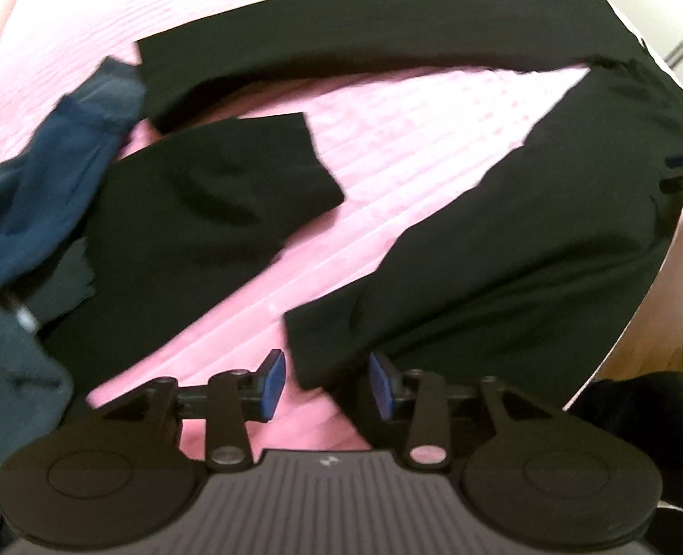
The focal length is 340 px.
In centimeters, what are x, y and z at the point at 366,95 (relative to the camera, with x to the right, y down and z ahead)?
(2.2, -15.2, 25.7)

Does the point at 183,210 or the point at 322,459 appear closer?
the point at 322,459

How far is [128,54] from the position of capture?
0.806 ft

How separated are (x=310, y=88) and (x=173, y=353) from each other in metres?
0.229

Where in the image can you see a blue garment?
(29, 203)

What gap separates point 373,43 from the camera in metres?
0.261

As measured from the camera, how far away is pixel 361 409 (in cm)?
19.6

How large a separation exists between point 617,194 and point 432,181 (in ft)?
0.733

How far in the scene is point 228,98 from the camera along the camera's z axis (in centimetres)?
24.1

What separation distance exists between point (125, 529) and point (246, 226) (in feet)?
0.630

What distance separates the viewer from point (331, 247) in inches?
8.88

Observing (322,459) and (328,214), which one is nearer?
(322,459)

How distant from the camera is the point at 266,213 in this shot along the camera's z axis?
8.30 inches

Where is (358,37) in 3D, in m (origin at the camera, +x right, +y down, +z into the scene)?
(0.017, -0.225, 0.262)

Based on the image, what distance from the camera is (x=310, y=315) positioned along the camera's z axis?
20.6cm

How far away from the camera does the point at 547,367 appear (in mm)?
211

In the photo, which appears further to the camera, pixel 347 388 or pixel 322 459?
pixel 347 388

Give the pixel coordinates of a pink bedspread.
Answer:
(381,167)

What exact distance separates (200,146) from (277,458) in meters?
0.222
